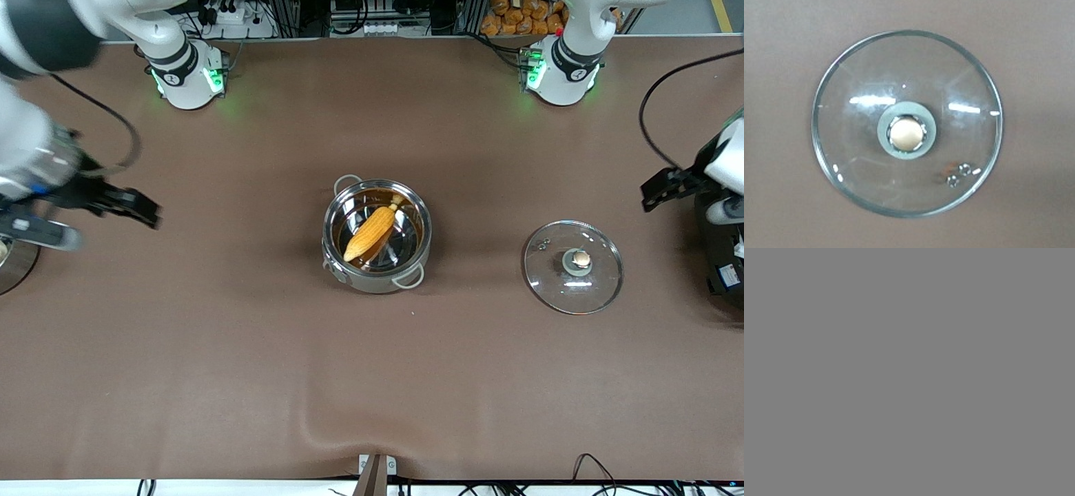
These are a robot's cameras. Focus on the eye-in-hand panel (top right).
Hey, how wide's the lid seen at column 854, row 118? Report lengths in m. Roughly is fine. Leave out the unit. 0.24
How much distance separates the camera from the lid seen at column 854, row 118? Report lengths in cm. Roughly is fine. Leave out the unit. 57
